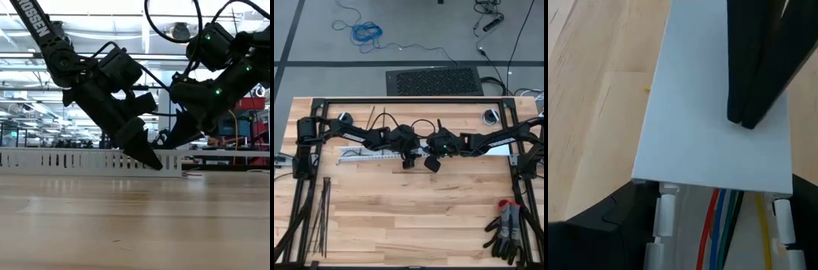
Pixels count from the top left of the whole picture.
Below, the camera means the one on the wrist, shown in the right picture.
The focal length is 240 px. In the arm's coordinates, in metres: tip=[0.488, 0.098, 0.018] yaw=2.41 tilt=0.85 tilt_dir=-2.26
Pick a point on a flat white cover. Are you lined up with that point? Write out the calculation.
Flat white cover: at (709, 142)
Spot straight below the gripper: (718, 179)
Gap right in the image ≈ -0.003 m
Gap up in the image ≈ 0.002 m
Image right, in the arm's axes = (cos(yaw), sin(yaw)) = (cos(2.41), sin(2.41)) = (-0.744, 0.668)
Image up, in the arm's axes = (-sin(yaw), cos(yaw)) = (-0.668, -0.744)
Move = gap right * image right + gap up * image up = -0.003 * (-0.744, 0.668) + 0.002 * (-0.668, -0.744) = (0.001, -0.003) m
Target = tip + move = (0.488, 0.098) + (0.001, -0.003) = (0.489, 0.095) m
Length of the move = sqrt(0.001^2 + (-0.003)^2) = 0.003 m
Lined up (within 0.02 m)? 0.003 < 0.02, so yes
